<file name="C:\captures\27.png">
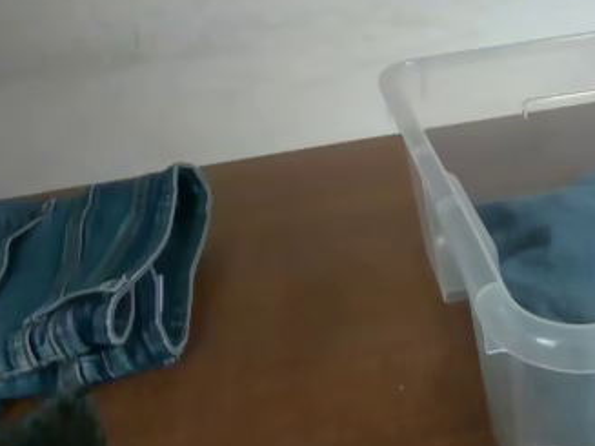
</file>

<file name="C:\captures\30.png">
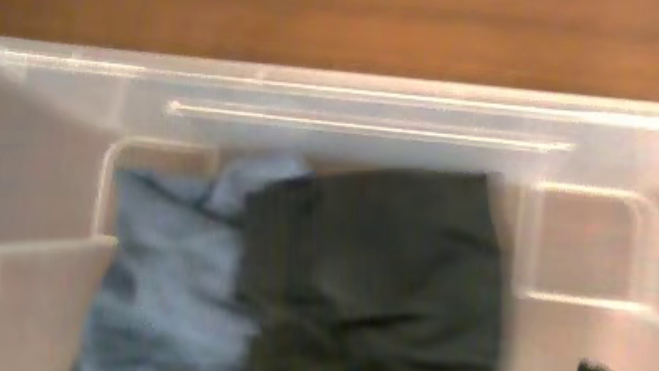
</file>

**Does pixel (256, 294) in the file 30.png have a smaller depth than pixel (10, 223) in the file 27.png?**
yes

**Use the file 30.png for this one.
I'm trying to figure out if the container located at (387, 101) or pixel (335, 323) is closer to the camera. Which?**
container located at (387, 101)

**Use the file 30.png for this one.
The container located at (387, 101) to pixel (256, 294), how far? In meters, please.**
0.140

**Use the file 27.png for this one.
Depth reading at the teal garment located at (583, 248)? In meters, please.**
0.303

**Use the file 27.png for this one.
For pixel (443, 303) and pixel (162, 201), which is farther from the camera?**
pixel (162, 201)

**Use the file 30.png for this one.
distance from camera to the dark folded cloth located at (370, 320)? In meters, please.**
0.298

